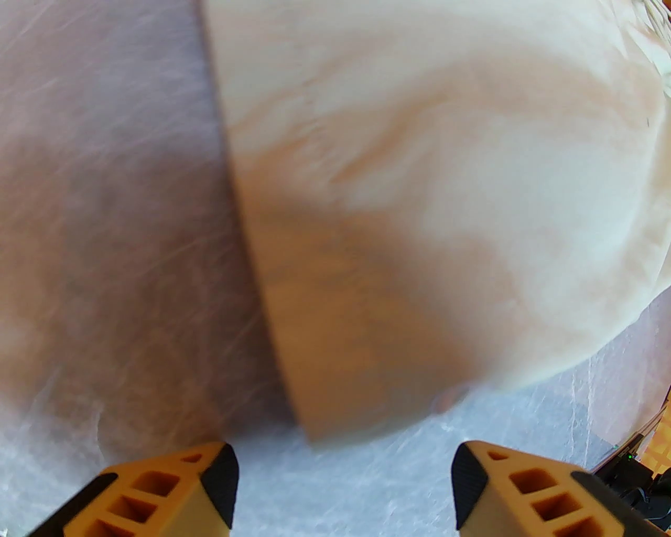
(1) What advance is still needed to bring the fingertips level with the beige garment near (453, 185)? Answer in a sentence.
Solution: In the pointing direction, the distance still to close between the jaws and the beige garment near (453, 185) is 0.033m.
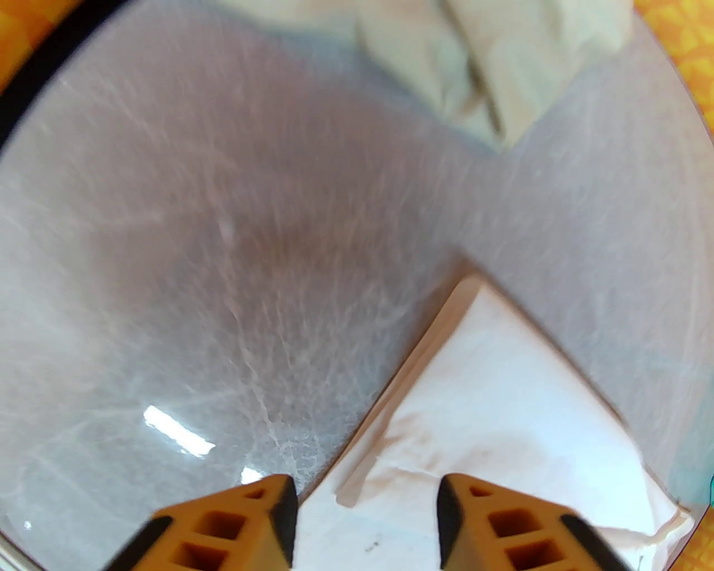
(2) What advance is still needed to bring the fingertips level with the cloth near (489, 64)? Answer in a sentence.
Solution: In the pointing direction, the distance still to close between the jaws and the cloth near (489, 64) is 0.101m.
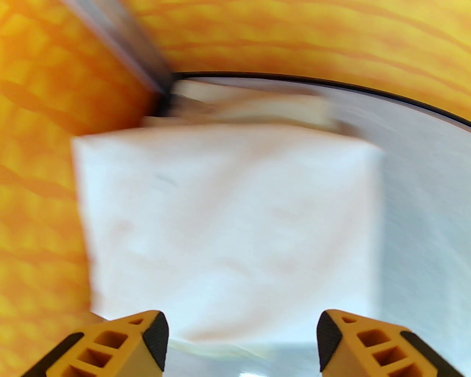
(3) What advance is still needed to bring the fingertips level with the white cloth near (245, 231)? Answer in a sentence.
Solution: In the pointing direction, the distance still to close between the jaws and the white cloth near (245, 231) is 0.134m.
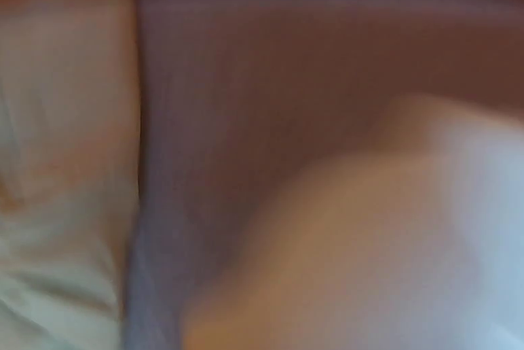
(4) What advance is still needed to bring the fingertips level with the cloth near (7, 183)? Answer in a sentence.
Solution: In the pointing direction, the distance still to close between the jaws and the cloth near (7, 183) is 0.199m.
